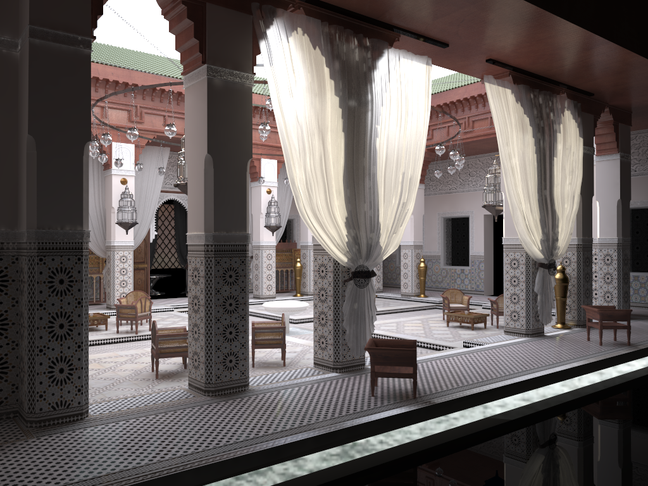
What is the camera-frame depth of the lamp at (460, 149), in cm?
494.2
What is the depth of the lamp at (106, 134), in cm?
395.4
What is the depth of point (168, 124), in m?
3.608
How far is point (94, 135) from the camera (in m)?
4.152
